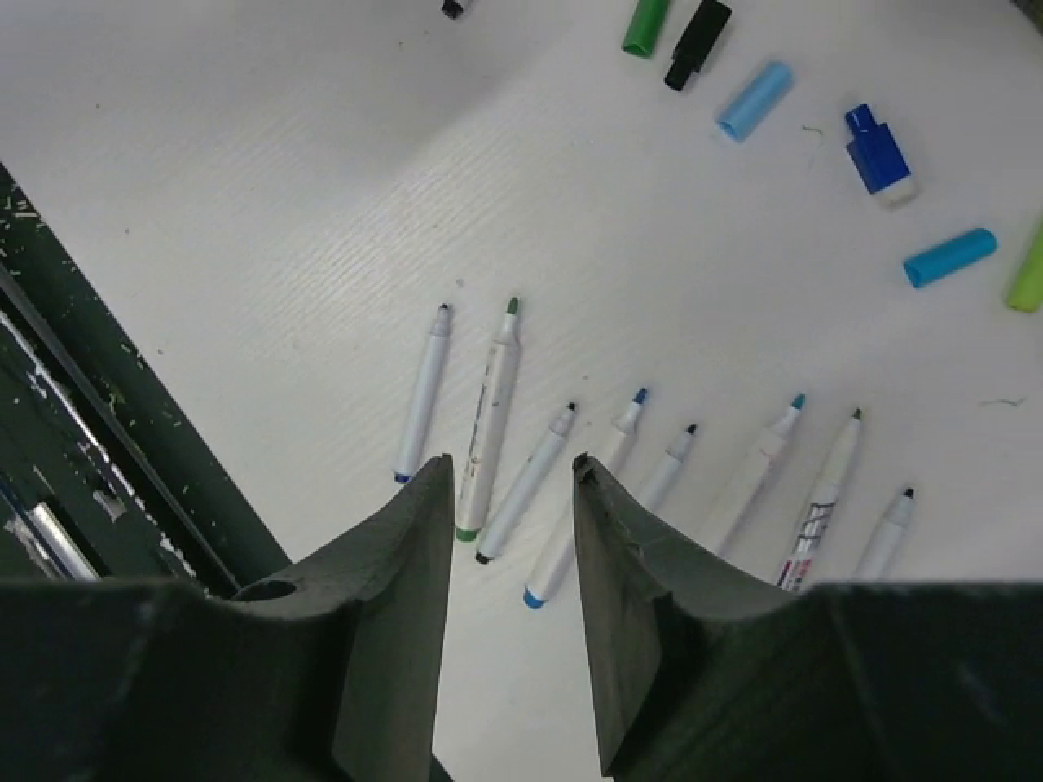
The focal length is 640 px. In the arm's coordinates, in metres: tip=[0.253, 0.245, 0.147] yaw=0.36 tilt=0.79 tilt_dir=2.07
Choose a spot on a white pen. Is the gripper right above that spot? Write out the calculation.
White pen: at (497, 530)
Where the gripper would land: (558, 397)
Gap right in the picture ≈ -0.026 m
Gap up in the picture ≈ -0.062 m
Picture right, in the arm's axes = (cos(yaw), sin(yaw)) = (cos(0.36), sin(0.36)) = (0.936, 0.352)
Picture up, in the arm's axes = (-sin(yaw), cos(yaw)) = (-0.352, 0.936)
Move = gap right × picture right + gap up × picture up = -0.026 × (0.936, 0.352) + (-0.062) × (-0.352, 0.936) = (-0.003, -0.067) m
Target = tip + move = (0.253, 0.245) + (-0.003, -0.067) = (0.250, 0.178) m
Length of the move = √((-0.003)² + (-0.067)²) = 0.067 m
Lined up (within 0.02 m)? 0.067 ≥ 0.02, so no
